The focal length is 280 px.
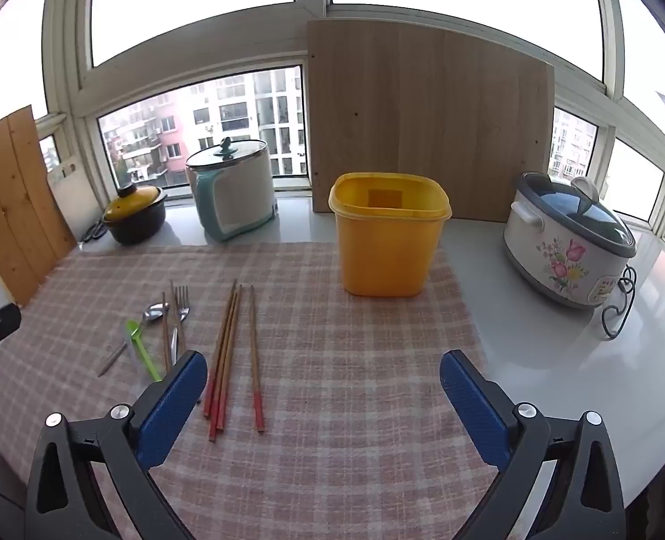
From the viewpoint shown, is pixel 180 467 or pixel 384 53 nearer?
pixel 180 467

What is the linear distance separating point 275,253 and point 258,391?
0.819 ft

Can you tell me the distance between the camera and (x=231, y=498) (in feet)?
0.592

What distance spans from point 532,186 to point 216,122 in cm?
72.4

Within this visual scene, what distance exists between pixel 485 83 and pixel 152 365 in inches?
29.17

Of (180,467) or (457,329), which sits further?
(457,329)

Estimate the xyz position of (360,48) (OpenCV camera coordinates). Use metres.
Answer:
(0.056, -0.412, 0.394)

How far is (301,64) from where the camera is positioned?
479mm

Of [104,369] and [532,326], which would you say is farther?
[532,326]

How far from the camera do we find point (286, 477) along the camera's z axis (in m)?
0.204

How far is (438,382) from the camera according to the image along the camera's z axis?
10.95 inches

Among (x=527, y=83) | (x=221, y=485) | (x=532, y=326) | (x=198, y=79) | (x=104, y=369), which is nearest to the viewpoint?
(x=221, y=485)

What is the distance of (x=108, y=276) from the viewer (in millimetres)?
423

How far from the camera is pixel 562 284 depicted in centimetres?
31.8

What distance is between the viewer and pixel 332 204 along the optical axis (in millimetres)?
311

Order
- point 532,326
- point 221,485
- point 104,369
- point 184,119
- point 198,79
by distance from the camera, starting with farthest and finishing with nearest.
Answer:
1. point 184,119
2. point 198,79
3. point 532,326
4. point 104,369
5. point 221,485

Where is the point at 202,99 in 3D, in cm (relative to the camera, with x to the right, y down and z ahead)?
(-31.5, -42.1, 53.2)

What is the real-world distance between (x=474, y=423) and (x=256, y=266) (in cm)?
40.8

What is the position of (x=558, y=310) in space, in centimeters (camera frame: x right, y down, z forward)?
(38.1, 6.7, 34.8)

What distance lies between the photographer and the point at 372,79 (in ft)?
1.400

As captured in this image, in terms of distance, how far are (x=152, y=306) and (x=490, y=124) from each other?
0.709 m

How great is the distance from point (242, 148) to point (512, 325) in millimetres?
564

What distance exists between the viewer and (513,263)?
410mm
